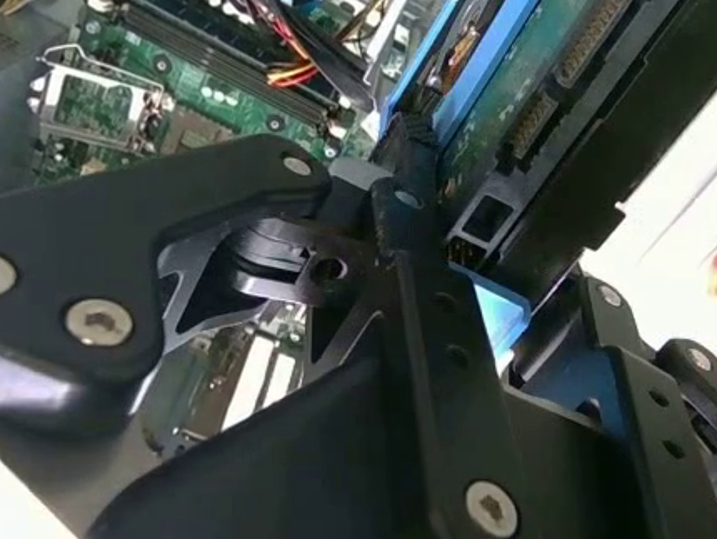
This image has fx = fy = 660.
Who is nearer to the camera, the point at x=182, y=15 or the disk seen at x=571, y=10?
The disk seen at x=571, y=10

please estimate depth for the point at x=659, y=9
Use centimeters.
9.1 centimetres

How much distance separates the camera from the point at x=534, y=221? Use centimeters.
11.5 centimetres

